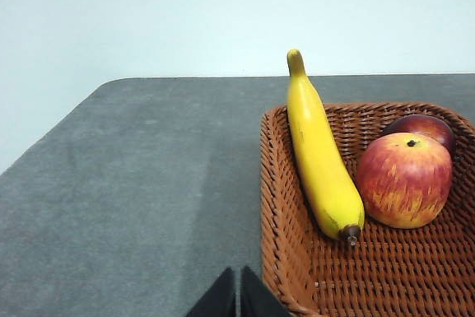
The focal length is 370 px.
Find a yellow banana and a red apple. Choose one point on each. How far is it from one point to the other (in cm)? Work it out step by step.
Yellow banana: pixel (333, 198), depth ≈ 27.5 cm
Red apple: pixel (405, 167), depth ≈ 27.5 cm
Difference in the image plane ≈ 5.7 cm
Depth difference = 27.5 − 27.5 = 0.0 cm
Total distance = √(difference in the image plane² + depth difference²) = √(5.7² + 0.0²) = 5.7 cm
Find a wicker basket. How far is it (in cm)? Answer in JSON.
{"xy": [405, 298], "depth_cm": 24.8}
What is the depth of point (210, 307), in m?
0.09
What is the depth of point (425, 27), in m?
0.65
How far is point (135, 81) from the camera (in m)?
0.70
